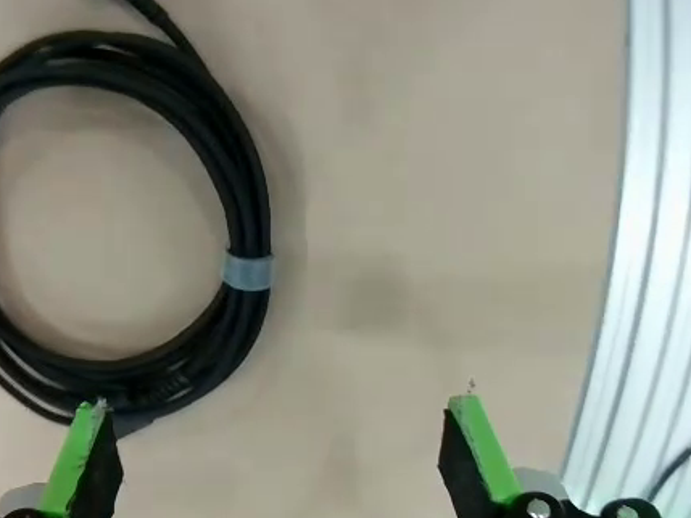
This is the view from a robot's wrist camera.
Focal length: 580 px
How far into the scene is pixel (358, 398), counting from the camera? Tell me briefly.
Maybe 0.222 m.
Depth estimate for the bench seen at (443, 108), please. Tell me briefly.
It's about 0.194 m away.
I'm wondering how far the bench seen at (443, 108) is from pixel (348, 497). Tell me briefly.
Just about 0.161 m.
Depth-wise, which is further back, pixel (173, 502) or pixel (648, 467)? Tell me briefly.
It's pixel (648, 467).
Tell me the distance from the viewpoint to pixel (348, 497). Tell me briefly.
It's 0.235 m away.
